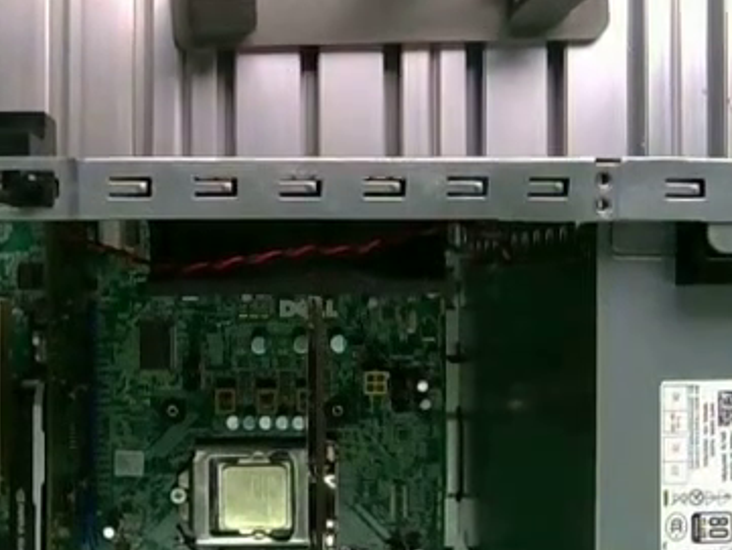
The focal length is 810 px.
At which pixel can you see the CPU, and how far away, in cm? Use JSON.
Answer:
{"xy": [254, 496], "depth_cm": 35.6}

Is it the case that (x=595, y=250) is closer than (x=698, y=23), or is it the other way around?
(x=595, y=250)

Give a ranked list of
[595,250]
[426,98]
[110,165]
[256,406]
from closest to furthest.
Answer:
[110,165]
[595,250]
[256,406]
[426,98]

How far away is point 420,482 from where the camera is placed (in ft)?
1.226

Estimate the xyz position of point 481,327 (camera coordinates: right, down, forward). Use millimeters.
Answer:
(48, 22, 348)

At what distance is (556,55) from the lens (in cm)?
40.3

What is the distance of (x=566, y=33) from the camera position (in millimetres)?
396

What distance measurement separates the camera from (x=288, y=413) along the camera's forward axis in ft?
1.195

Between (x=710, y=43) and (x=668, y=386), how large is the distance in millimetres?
238

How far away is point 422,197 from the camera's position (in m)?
0.214

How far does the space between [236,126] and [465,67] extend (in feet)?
0.371

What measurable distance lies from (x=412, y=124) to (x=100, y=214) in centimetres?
21.5

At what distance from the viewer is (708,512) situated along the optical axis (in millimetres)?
241

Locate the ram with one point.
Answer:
(319, 394)

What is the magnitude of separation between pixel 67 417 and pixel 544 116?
259mm

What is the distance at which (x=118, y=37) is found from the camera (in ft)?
1.209

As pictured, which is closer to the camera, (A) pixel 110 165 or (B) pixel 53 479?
(A) pixel 110 165

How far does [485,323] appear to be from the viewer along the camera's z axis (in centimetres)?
34.5

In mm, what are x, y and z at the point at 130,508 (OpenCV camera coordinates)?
(-106, 106, 353)
